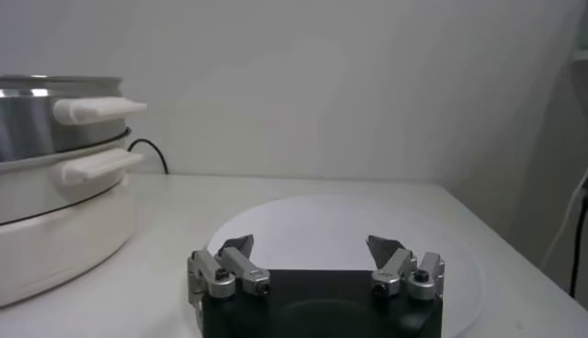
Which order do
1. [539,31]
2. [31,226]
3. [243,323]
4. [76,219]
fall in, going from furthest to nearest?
[539,31]
[76,219]
[31,226]
[243,323]

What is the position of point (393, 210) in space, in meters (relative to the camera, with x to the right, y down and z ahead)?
(0.152, 0.060, 0.481)

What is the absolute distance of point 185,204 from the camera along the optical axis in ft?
1.815

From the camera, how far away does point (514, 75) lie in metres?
0.618

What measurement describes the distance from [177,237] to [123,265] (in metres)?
0.083

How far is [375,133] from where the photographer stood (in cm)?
66.8

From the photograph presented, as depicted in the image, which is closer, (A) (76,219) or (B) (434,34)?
(A) (76,219)

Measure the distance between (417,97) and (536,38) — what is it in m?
0.246

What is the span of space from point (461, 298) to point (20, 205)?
43.0 cm

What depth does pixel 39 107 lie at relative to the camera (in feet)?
0.913

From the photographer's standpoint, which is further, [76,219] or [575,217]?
[575,217]

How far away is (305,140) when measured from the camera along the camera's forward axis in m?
0.679

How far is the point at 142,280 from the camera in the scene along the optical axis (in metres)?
0.342

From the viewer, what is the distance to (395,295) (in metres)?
0.146

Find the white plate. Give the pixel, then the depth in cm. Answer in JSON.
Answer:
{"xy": [303, 216], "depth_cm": 47.6}

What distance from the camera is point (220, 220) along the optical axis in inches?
19.27

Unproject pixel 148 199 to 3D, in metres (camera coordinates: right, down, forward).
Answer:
(-0.280, 0.051, 0.571)

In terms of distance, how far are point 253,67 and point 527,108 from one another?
586mm
